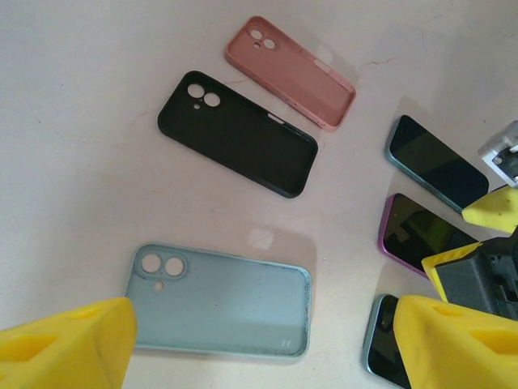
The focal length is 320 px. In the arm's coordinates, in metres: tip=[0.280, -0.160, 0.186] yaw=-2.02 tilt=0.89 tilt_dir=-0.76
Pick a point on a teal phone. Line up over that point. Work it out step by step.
Teal phone: pixel (437, 160)
Spot straight below the gripper: (187, 320)
Offset right in the picture ≈ 0.282 m
Offset up in the picture ≈ 0.176 m
Picture right, in the arm's axes = (cos(yaw), sin(yaw)) = (cos(-2.02), sin(-2.02)) = (-0.434, -0.901)
Picture up, in the arm's axes = (-sin(yaw), cos(yaw)) = (0.901, -0.434)
Move = offset right × picture right + offset up × picture up = 0.282 × (-0.434, -0.901) + 0.176 × (0.901, -0.434) = (0.036, -0.330) m
Goal = tip + move = (0.280, -0.160) + (0.036, -0.330) = (0.316, -0.490) m
Length of the move = √(0.036² + (-0.330)²) = 0.332 m
Lined up before moving (within 0.02 m)? 0.332 ≥ 0.02, so no
